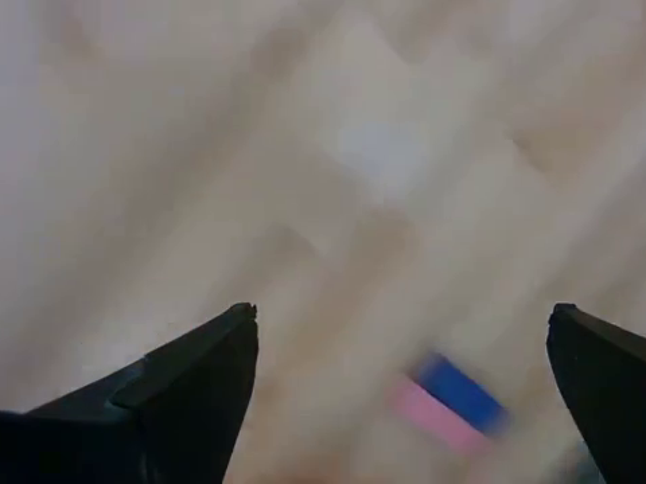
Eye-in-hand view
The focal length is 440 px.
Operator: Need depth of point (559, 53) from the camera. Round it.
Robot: 11 in
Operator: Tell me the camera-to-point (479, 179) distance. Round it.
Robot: 11 in
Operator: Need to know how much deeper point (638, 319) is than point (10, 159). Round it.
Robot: 2 in
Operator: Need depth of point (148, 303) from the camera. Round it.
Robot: 11 in
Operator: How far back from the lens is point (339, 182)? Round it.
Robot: 11 in
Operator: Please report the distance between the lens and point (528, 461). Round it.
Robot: 13 in
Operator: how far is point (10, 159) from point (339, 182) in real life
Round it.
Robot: 7 in
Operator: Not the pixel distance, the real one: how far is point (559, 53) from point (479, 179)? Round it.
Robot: 4 in
